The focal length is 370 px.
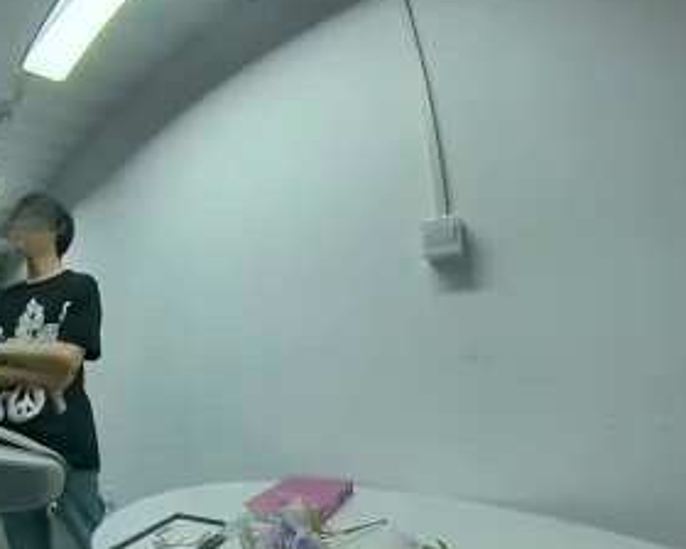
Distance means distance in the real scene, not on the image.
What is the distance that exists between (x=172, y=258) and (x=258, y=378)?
0.652 m

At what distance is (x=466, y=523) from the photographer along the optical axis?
571 mm

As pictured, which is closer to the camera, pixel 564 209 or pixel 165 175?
pixel 564 209

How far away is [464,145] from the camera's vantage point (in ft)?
2.866

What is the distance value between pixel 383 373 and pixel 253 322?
1.471 ft

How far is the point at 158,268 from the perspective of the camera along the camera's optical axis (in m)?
1.434

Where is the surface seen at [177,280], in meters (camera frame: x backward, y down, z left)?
(-1.341, -0.001, 0.615)

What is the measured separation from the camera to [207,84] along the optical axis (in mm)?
1467

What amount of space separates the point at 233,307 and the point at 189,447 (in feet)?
1.818

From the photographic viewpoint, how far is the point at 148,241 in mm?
1506

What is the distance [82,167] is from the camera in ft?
7.019

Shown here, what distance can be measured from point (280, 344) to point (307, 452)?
31.4 centimetres

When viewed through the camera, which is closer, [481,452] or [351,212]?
[481,452]

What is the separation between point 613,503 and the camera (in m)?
0.545

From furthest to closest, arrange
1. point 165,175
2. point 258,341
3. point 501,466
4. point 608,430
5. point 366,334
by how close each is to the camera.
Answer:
point 165,175, point 258,341, point 366,334, point 501,466, point 608,430

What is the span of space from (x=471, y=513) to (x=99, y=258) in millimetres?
2021

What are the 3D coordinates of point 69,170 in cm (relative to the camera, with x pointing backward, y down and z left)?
(-229.4, -85.9, 183.8)

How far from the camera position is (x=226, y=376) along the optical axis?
3.673 feet

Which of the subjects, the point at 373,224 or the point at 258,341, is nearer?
the point at 373,224

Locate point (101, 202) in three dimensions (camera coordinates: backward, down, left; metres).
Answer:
(-1.863, -0.473, 1.284)

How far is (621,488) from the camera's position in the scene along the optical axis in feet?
1.799

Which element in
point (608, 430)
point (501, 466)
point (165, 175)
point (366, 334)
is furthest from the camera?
point (165, 175)

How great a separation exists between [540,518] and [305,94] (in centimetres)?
124.9
